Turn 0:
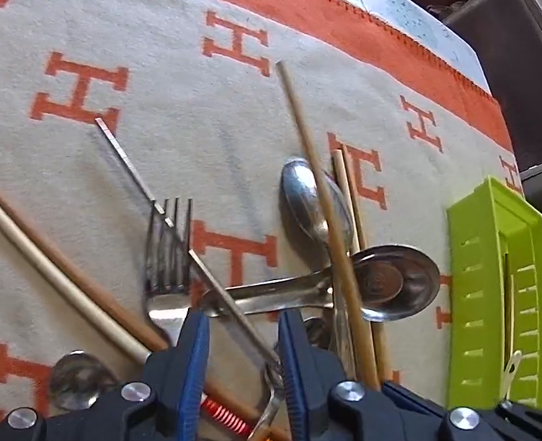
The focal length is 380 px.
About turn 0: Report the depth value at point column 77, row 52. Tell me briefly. 17.4 cm or so.
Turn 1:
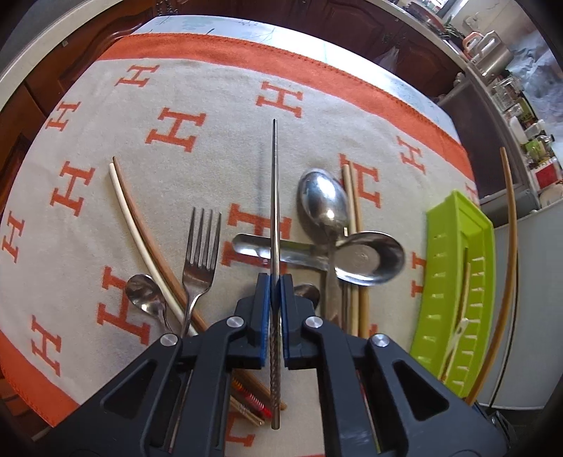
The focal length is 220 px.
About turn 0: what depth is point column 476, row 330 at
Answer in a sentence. It's about 22.9 cm away.
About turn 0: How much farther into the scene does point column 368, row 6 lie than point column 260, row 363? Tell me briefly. Looks like 17.2 cm.
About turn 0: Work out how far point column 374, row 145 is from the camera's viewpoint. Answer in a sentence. I'd say 26.4 cm.
